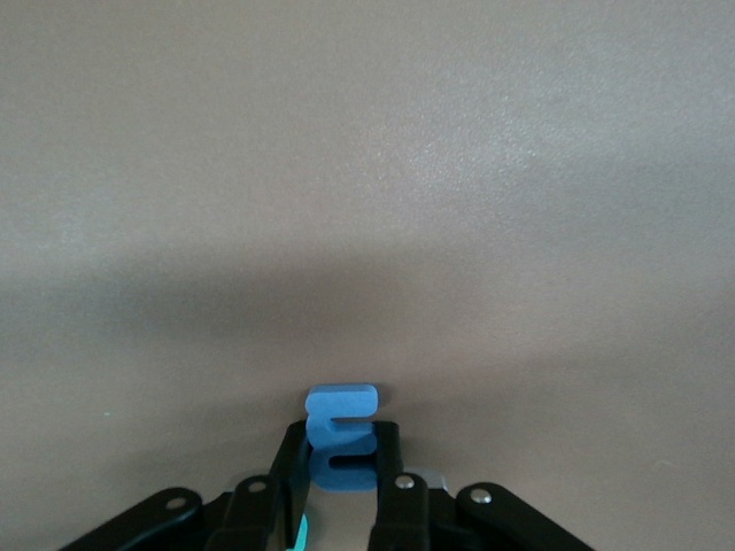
[request] Based on this photo, what's the distance between the point at [518, 397] and the point at [217, 502]?
[A] 102 mm
[B] 69 mm
[C] 149 mm
[D] 47 mm
[reply] A
[request] Is the point at [518, 397] out past 100 mm from the camera?
[A] No
[B] Yes
[reply] B
[request] Check whether the distance from the camera to the point at [582, 218] is below 100 mm.
[A] No
[B] Yes
[reply] A
[request] What depth would a depth sensor at the camera report for the point at [217, 502]?
[A] 119 mm
[B] 438 mm
[C] 228 mm
[reply] A
[request] Could you work out the distance between the point at [264, 199] and the point at [338, 408]?
[A] 102 mm
[B] 72 mm
[C] 51 mm
[reply] B
